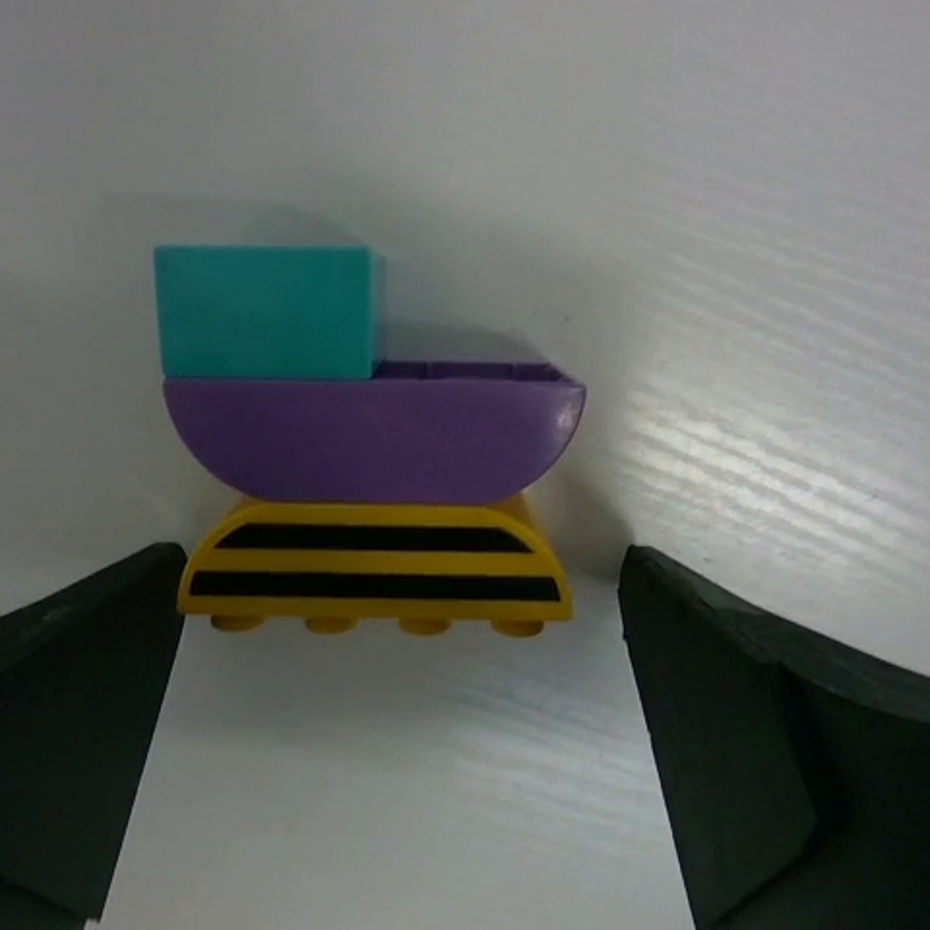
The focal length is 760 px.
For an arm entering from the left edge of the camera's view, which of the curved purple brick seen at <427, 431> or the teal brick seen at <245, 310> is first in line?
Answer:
The teal brick
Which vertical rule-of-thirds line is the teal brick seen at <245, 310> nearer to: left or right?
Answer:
Left
